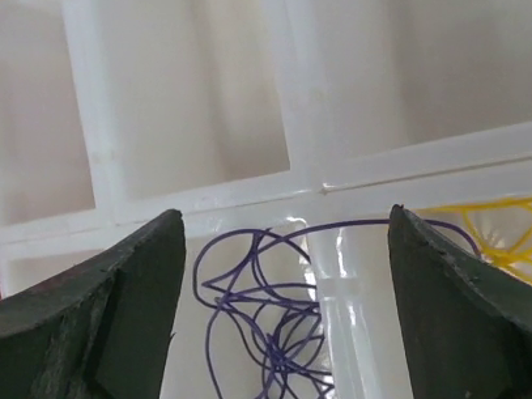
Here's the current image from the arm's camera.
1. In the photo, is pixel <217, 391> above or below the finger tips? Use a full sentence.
Pixel <217, 391> appears below the finger tips in the photo.
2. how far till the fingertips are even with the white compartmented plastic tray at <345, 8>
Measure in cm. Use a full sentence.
Along the gripper's pointing direction, the white compartmented plastic tray at <345, 8> lies ahead of the fingertips by 10 centimeters.
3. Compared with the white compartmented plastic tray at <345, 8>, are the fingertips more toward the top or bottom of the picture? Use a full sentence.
The fingertips are closer to the bottom edge than the white compartmented plastic tray at <345, 8>.
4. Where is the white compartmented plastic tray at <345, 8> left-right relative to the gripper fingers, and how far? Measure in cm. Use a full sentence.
Measured left/right from the fingertips, the white compartmented plastic tray at <345, 8> sits 2 centimeters right.
